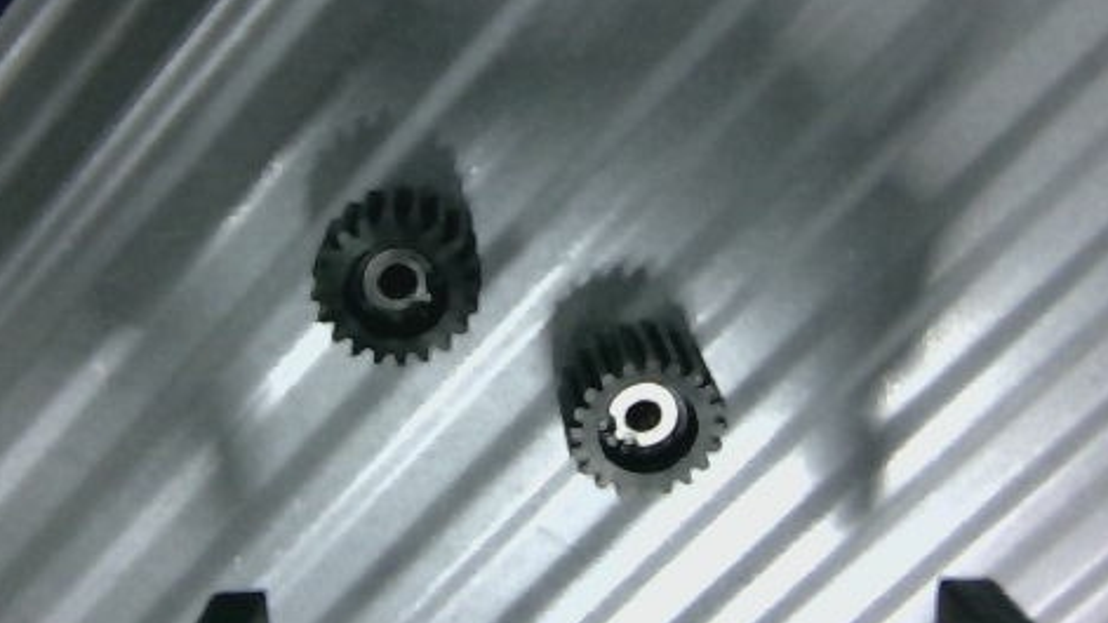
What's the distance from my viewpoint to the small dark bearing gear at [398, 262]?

139 millimetres

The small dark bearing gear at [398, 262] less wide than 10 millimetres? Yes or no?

no

